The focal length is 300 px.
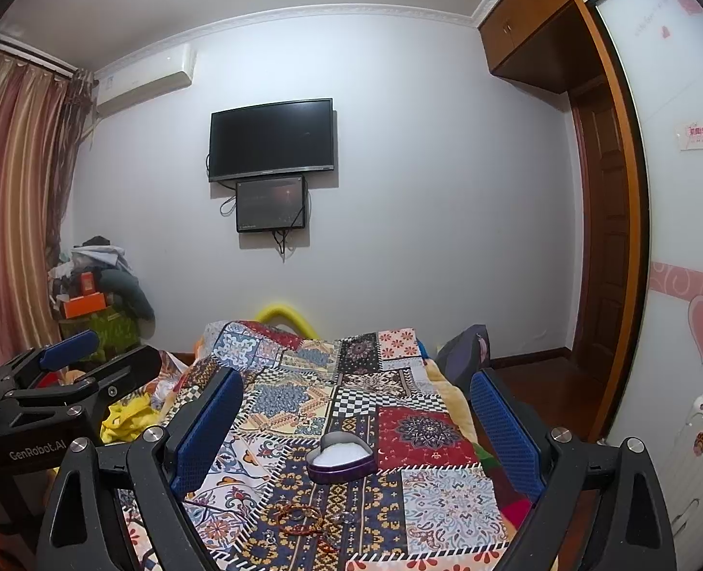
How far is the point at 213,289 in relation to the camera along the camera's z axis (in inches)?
65.86

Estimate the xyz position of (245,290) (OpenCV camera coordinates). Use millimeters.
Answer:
(-625, 28, 1682)

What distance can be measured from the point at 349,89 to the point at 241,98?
66.0 cm

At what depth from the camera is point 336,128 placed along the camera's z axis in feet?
5.066

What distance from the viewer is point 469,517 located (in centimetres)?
25.6

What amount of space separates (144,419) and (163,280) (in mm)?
1322

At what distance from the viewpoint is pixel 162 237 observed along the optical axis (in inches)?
63.05

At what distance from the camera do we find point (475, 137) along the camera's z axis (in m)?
1.569

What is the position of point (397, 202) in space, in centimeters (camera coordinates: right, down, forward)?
(26.0, -46.4, 162.6)

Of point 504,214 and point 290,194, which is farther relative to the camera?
point 504,214

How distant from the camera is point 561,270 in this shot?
173.4 cm

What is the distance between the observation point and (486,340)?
1530 millimetres

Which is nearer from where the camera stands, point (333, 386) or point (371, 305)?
point (333, 386)

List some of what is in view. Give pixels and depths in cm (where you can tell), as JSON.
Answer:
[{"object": "white suitcase", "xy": [702, 460]}, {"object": "jewelry", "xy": [310, 518], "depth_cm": 28.9}, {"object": "tin", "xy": [342, 458], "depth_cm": 39.6}]

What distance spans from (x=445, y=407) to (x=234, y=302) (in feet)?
4.670

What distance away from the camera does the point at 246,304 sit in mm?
1696

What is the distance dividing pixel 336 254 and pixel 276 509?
1.440 meters

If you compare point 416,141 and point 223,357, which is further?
point 416,141
